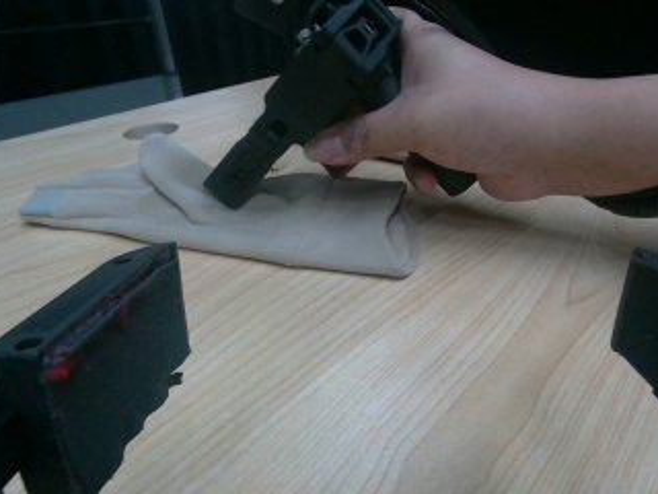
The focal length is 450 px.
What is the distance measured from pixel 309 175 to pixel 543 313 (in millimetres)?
167

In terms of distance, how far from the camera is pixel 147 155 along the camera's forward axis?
0.30 m

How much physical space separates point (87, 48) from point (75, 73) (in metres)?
0.08

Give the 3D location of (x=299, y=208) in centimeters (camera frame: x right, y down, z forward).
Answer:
(-1.7, -2.3, 27.0)

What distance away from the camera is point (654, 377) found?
0.08 metres

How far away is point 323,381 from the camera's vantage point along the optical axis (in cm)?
16.8

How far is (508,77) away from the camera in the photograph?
192 mm

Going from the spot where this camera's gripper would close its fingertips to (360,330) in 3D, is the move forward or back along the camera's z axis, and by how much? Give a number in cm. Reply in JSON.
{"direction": "forward", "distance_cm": 7.7}

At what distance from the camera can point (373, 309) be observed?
200 millimetres

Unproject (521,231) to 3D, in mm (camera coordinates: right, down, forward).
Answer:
(109, -9, 246)

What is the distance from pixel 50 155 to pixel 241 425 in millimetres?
343

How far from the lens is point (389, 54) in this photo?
20.9 centimetres

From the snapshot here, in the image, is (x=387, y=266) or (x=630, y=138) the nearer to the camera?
(x=630, y=138)

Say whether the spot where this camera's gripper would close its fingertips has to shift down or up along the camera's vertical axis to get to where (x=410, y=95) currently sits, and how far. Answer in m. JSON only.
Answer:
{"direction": "up", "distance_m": 0.078}

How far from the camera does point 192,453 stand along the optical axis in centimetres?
14.7

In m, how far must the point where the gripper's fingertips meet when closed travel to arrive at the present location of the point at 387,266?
0.11

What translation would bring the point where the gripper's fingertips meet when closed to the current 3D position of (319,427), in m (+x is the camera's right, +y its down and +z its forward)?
(-0.020, 0.054, 0.039)

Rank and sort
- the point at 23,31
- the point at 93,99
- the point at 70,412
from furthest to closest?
1. the point at 93,99
2. the point at 23,31
3. the point at 70,412

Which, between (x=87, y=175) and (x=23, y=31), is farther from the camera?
(x=23, y=31)

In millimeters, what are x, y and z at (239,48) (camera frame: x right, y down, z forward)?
(-316, -708, 1611)

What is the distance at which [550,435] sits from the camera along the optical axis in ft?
0.46

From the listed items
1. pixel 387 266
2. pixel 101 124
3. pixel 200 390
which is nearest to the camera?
pixel 200 390

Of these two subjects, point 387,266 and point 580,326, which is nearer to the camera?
point 580,326

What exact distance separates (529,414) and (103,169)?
0.31 m

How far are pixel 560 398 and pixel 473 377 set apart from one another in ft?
0.10

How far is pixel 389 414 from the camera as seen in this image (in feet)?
0.50
